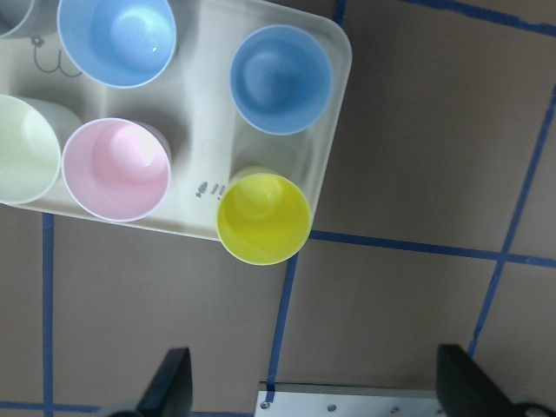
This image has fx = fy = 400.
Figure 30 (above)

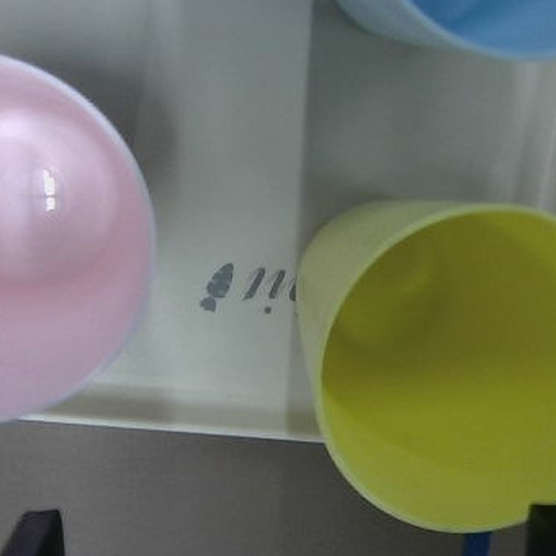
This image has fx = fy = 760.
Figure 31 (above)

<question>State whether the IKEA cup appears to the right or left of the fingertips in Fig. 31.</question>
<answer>right</answer>
